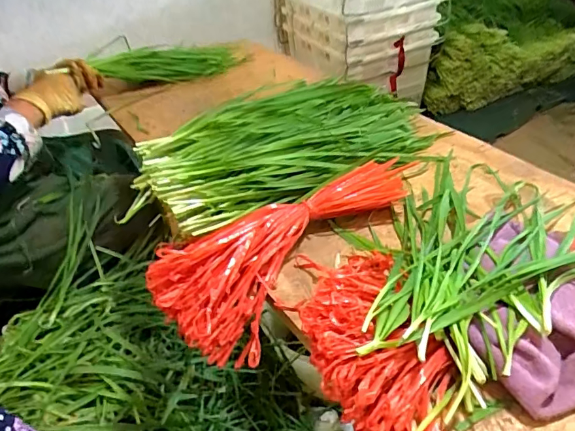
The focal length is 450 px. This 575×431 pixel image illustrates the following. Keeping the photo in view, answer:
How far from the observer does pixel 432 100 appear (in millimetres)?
2275

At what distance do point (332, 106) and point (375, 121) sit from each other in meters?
0.11

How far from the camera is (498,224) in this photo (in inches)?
21.17

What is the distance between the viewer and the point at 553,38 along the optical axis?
7.883ft

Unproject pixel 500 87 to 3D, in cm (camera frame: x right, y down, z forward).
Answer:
(106.9, -64.5, 225.5)

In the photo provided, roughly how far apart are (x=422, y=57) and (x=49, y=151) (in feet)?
5.66

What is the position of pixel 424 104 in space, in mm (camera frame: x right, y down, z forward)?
(697, -567, 2285)

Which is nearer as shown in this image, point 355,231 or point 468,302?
point 468,302

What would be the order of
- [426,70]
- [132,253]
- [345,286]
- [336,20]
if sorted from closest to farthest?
[345,286] < [132,253] < [336,20] < [426,70]

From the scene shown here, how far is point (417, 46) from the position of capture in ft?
6.67

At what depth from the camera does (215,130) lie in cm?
74.5

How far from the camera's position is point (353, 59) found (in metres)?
1.88

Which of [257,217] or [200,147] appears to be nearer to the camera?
[257,217]

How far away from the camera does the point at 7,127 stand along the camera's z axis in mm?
730

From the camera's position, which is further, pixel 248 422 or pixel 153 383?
pixel 248 422

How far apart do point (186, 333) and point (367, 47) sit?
5.554 feet

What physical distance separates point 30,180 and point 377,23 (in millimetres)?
1549

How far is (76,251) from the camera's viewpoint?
35.90 inches

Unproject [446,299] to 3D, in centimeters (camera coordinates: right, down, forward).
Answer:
(15.1, 8.0, 42.6)

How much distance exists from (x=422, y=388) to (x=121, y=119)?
2.425 ft

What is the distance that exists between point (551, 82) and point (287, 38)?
1.49 m

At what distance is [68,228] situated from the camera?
2.940ft

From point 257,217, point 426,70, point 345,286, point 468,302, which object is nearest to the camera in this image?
point 468,302
